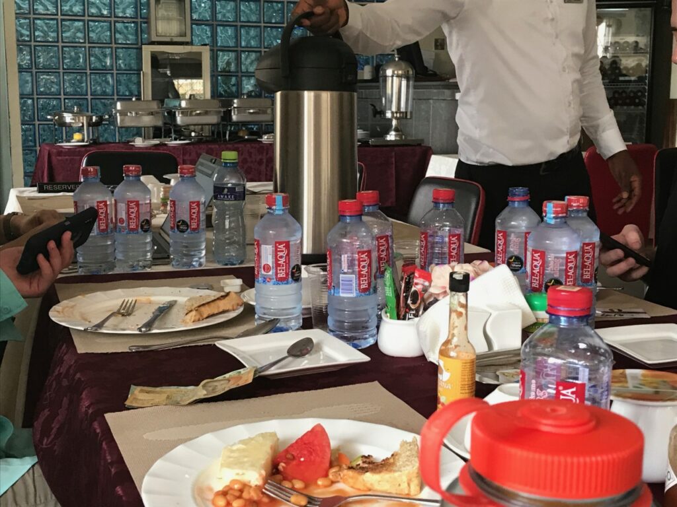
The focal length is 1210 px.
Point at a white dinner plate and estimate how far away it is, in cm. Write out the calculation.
Position in the image: (141, 313)
Edge pixels: (49, 311), (243, 307)
Size in pixels = sqrt((243 - 49)**2 + (311 - 307)**2) = 194 px
Real size ~ 28.9 cm
Depth = focal length * real size / size in pixels = 1210 * 28.9 / 194 = 180.3 cm
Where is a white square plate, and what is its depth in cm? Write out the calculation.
Position in the image: (293, 367)
Edge pixels: (216, 344), (369, 358)
Size in pixels = sqrt((369 - 216)**2 + (358 - 344)**2) = 154 px
Real size ~ 20.1 cm
Depth = focal length * real size / size in pixels = 1210 * 20.1 / 154 = 157.9 cm
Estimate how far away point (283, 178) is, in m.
2.130
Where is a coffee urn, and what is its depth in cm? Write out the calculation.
Position in the image: (312, 130)
Edge pixels: (308, 12), (320, 261)
Size in pixels = sqrt((320 - 308)**2 + (261 - 12)**2) = 249 px
Real size ~ 43.6 cm
Depth = focal length * real size / size in pixels = 1210 * 43.6 / 249 = 211.9 cm
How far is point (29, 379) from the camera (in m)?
1.950
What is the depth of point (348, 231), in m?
1.693
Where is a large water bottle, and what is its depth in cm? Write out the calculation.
Position in the image: (351, 278)
Edge pixels: (348, 200), (356, 347)
Size in pixels = sqrt((356 - 348)**2 + (347 - 200)**2) = 147 px
Real size ~ 20.4 cm
Depth = focal length * real size / size in pixels = 1210 * 20.4 / 147 = 167.9 cm
